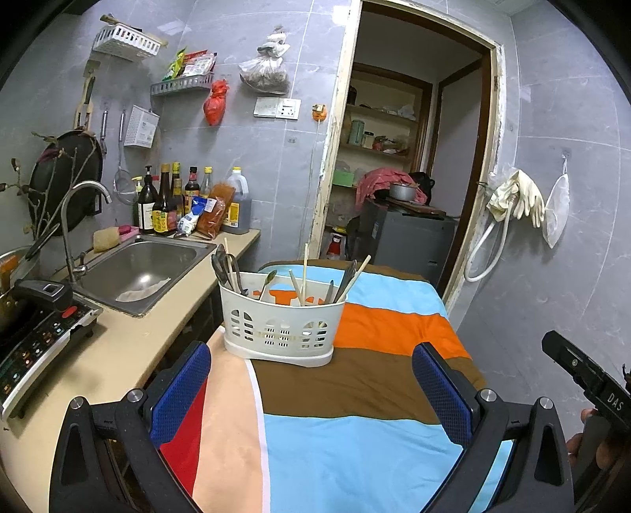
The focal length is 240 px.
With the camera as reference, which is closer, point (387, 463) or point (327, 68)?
point (387, 463)

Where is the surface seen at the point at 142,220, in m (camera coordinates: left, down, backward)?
(0.642, -0.208, -0.743)

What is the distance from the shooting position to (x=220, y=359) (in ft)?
1.200

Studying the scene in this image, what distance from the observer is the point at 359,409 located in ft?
1.006

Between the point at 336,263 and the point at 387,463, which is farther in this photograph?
the point at 336,263

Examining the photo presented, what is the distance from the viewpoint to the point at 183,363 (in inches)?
3.33

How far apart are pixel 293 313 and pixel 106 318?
395 millimetres

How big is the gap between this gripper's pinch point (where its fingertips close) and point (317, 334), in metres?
0.228

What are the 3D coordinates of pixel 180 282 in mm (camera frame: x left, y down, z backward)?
(321, 18, -531)

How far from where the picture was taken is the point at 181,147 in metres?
0.827

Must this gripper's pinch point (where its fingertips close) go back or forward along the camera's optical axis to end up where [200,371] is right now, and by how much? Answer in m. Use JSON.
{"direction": "back", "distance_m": 0.037}

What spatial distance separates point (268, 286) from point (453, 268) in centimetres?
103.3

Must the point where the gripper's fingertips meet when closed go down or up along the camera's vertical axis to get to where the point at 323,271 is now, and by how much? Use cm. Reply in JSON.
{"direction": "up", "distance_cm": 4.4}

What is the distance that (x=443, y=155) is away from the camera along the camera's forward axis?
5.029 ft

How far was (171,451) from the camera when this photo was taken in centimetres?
18.8

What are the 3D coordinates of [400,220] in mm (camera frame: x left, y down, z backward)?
(-499, -308, -1288)

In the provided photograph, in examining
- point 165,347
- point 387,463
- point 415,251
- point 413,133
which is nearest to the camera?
point 387,463

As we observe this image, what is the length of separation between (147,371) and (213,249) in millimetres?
495

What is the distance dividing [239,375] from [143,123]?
91.7 centimetres

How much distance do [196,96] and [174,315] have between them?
0.909 metres

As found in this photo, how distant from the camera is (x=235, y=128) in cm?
79.9

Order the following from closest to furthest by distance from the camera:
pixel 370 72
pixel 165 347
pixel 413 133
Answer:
pixel 165 347, pixel 370 72, pixel 413 133

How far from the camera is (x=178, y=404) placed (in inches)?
2.81

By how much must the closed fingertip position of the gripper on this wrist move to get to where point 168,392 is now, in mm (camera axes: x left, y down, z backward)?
(50, 6, 63)

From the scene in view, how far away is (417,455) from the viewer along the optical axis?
0.757 feet

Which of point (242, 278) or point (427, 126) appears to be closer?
point (242, 278)

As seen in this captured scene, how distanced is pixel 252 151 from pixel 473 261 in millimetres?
1091
